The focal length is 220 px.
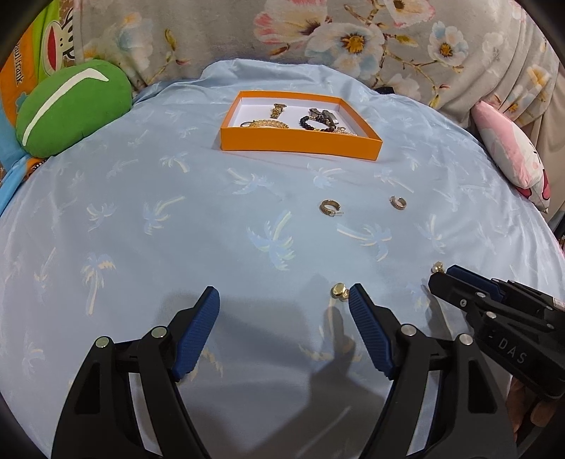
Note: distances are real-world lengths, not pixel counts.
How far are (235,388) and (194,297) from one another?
62 mm

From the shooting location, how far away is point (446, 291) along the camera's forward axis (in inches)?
4.70

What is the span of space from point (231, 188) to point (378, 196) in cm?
15.2

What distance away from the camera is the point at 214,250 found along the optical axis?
5.99 inches

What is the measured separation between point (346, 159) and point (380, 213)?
0.098m

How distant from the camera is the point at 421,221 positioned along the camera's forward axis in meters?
0.195

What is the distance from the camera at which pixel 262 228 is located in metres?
0.170

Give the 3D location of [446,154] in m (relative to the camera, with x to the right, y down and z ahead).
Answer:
(0.361, -0.164, 0.355)

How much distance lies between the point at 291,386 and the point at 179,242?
126 millimetres

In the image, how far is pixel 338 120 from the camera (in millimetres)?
357

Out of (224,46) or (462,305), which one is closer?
(462,305)

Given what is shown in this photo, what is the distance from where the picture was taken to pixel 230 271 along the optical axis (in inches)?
5.60

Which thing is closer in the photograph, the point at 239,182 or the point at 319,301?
the point at 319,301

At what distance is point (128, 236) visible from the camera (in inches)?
5.94

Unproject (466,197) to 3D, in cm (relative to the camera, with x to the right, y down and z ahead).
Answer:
(28.9, -5.1, 24.7)

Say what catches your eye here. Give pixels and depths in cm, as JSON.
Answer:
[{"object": "blue cloth", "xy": [141, 219], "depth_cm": 16.5}]

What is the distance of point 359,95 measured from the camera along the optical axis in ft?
1.383
